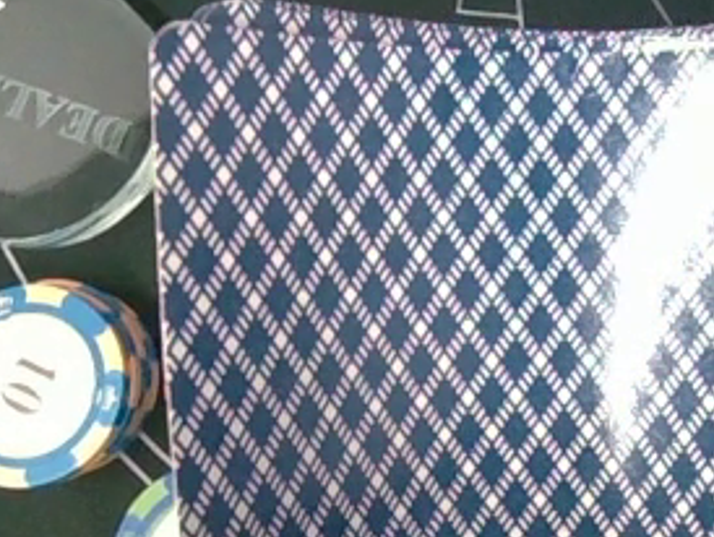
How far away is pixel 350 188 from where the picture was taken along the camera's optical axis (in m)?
0.081

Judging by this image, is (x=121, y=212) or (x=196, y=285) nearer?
(x=196, y=285)

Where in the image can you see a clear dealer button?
(27,144)

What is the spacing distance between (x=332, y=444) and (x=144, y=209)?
15.9cm

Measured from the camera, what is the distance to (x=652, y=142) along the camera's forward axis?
0.079 metres

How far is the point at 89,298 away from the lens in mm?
213

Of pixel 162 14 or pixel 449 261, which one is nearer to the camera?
pixel 449 261

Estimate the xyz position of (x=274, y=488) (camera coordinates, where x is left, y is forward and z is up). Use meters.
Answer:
(0.006, 0.080, -0.017)

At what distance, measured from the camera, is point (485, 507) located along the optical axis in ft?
0.261

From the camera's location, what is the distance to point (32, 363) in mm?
210

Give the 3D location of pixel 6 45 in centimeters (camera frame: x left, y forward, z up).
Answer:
(7.5, 23.6, 4.8)

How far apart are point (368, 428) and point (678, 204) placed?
0.099ft

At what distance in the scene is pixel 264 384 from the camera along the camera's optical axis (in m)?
0.080

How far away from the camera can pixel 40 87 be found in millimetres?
233

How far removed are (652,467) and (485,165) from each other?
2.7cm

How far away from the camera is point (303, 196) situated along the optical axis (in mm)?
81
